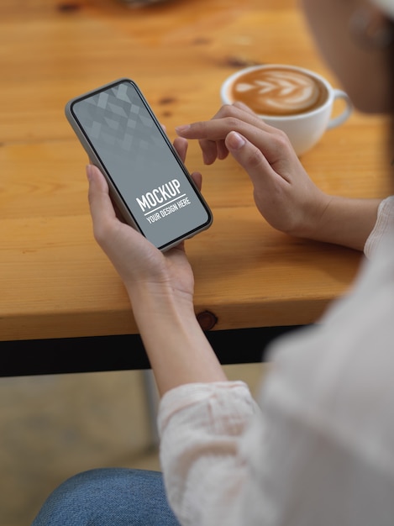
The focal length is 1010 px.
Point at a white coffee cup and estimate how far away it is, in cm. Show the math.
Location: (289, 101)
Opposite edges: (227, 79), (344, 121)
Size in the image = sqrt((344 - 227)^2 + (121 - 79)^2) = 124 px
Actual size: about 11.6 cm
Depth = focal length * actual size / size in the image = 1010 * 11.6 / 124 = 94.5 cm
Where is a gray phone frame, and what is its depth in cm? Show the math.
Location: (107, 175)
Opposite edges: (80, 96), (191, 237)
Size in the image = sqrt((191 - 80)^2 + (237 - 96)^2) = 179 px
Actual size: about 14.3 cm
Depth = focal length * actual size / size in the image = 1010 * 14.3 / 179 = 80.7 cm
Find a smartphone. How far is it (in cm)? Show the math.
Location: (138, 164)
Opposite edges: (92, 90), (186, 238)
Size in the image = sqrt((186 - 92)^2 + (238 - 90)^2) = 175 px
Actual size: about 14.2 cm
Depth = focal length * actual size / size in the image = 1010 * 14.2 / 175 = 82.0 cm
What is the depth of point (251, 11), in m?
1.149
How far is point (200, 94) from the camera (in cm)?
101.4
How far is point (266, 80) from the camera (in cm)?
96.0
